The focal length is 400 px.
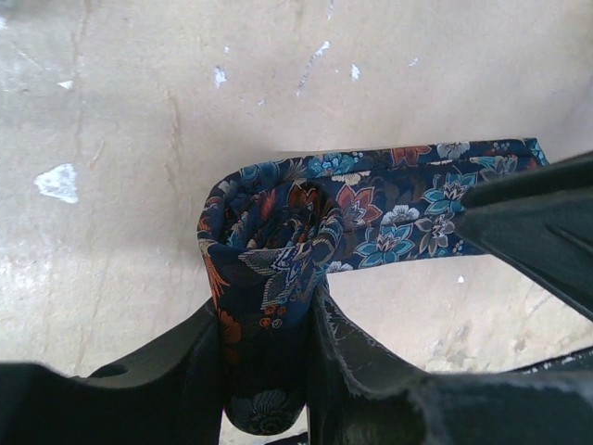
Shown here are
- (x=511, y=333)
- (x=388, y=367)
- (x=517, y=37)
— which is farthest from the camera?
(x=511, y=333)

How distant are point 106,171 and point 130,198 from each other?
0.053 ft

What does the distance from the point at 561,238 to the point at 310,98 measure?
13.0 centimetres

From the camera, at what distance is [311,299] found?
0.123 metres

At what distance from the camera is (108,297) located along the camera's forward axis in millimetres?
194

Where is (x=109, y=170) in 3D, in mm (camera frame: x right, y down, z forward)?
(-84, -23, 178)

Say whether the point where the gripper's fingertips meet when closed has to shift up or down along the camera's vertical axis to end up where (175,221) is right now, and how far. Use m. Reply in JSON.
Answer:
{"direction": "up", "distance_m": 0.027}

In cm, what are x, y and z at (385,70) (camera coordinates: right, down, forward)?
(4.8, -8.2, 21.5)

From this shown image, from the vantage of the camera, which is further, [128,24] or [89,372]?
[89,372]

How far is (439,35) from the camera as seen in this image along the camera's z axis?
22.1 cm

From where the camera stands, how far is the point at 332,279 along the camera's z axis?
0.241m

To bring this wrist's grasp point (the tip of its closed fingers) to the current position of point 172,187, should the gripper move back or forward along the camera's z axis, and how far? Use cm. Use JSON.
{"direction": "forward", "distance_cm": 4.3}

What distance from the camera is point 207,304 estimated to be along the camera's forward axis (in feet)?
0.404

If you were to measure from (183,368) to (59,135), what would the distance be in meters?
0.137

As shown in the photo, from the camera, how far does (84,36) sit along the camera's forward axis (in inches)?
6.32

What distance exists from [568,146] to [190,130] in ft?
0.869

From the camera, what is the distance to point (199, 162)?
0.192m

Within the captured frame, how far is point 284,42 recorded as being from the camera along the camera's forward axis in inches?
7.51

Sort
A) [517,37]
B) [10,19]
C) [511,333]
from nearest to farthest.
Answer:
[10,19], [517,37], [511,333]

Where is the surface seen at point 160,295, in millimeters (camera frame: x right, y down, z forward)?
(-70, 37, 204)

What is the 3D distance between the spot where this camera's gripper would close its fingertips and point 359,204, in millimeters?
68

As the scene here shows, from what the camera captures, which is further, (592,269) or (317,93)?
(317,93)

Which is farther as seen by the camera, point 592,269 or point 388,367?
point 592,269

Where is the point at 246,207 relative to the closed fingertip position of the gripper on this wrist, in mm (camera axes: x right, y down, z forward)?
(-13, -33, 19)

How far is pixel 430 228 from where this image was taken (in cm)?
20.9

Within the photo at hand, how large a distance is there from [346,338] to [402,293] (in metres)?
0.184

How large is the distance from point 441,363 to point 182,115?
10.12 inches
